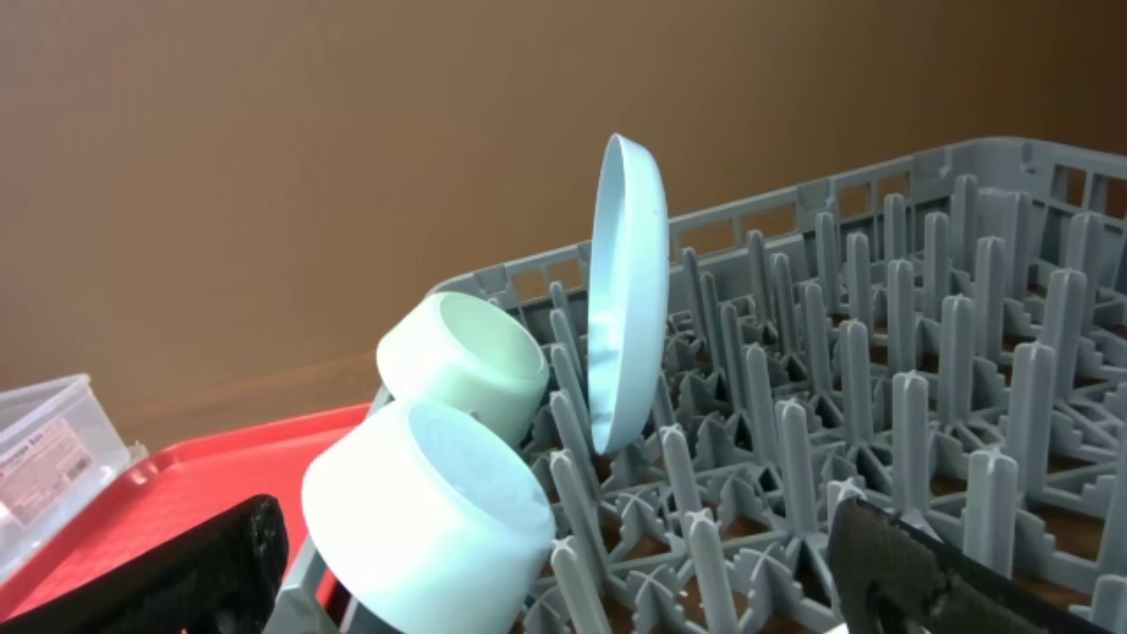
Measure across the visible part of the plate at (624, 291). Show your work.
Physical size ≈ 15.4 cm
Edge pixels: (625, 446), (631, 142)
Size in the image = sqrt((631 - 625)^2 + (446 - 142)^2) = 304 px
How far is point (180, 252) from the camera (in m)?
0.64
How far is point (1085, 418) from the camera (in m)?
0.29
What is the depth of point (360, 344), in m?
0.67
